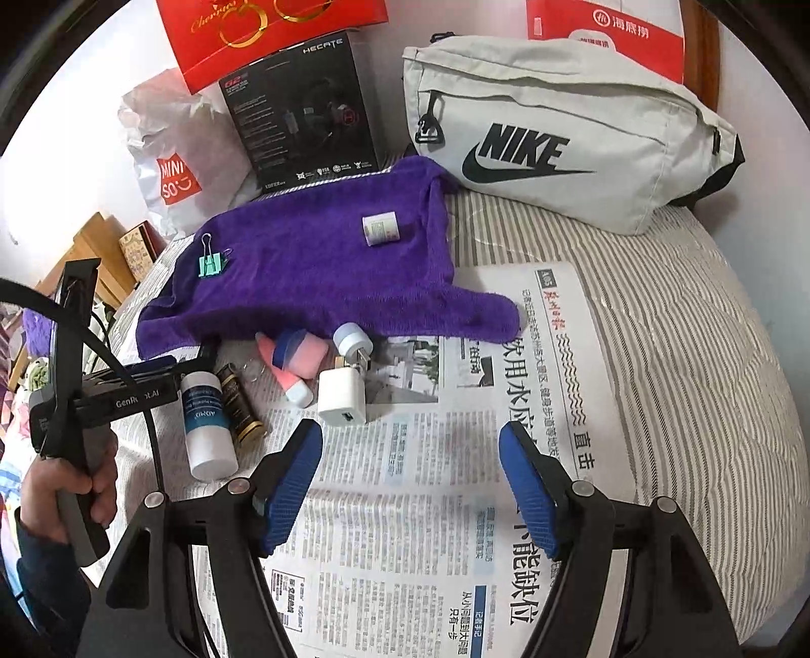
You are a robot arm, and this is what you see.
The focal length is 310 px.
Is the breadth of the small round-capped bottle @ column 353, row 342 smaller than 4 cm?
Yep.
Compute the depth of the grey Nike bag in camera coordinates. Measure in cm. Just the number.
22.0
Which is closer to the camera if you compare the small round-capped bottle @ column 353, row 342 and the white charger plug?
white charger plug
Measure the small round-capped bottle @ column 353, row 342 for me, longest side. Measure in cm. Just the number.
3.2
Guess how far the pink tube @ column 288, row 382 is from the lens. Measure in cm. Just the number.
20.9
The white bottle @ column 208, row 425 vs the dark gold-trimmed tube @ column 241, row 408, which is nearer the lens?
white bottle
